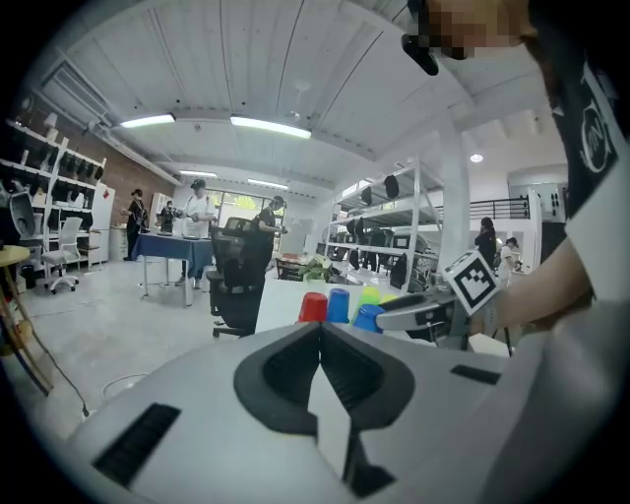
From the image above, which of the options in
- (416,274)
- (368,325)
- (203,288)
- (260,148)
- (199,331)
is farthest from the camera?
(260,148)

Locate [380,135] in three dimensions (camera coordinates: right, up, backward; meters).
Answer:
(1.048, 1.920, -1.996)

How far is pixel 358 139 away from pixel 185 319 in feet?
11.67

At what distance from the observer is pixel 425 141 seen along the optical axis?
5.203ft

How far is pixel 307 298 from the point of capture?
282mm

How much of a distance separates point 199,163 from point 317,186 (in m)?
3.38

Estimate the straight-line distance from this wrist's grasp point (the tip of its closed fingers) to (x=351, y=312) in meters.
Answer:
0.36

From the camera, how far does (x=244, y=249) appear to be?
124.2 centimetres

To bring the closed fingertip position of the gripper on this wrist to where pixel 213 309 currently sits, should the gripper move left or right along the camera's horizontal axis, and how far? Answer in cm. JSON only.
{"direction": "left", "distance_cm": 71.0}

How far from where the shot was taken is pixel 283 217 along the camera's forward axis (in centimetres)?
514.5

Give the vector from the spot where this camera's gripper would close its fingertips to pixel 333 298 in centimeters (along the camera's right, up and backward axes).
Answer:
(3.0, -6.2, -23.6)

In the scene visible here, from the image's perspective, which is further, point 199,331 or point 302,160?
point 302,160

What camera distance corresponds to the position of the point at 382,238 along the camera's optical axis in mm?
1744

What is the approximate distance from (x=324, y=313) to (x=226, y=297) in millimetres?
1104

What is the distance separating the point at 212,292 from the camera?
2.680 ft

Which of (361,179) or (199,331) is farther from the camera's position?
(361,179)

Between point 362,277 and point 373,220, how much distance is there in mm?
807

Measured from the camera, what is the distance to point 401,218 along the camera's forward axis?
5.330 feet

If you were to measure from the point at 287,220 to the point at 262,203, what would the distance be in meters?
1.08

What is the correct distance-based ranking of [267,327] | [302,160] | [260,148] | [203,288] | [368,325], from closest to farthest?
[368,325] < [267,327] < [203,288] < [260,148] < [302,160]

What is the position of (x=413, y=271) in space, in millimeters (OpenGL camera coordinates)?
(997, -211, -1373)

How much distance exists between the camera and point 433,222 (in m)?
1.49

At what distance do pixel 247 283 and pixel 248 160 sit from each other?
3.51 metres

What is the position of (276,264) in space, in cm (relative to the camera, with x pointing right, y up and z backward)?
(-65.4, -21.5, -231.5)

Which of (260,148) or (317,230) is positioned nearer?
(260,148)

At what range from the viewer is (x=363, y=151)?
7.975 feet

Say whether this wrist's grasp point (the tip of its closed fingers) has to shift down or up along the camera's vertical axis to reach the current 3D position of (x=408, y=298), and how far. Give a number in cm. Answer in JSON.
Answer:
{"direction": "down", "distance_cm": 3.8}
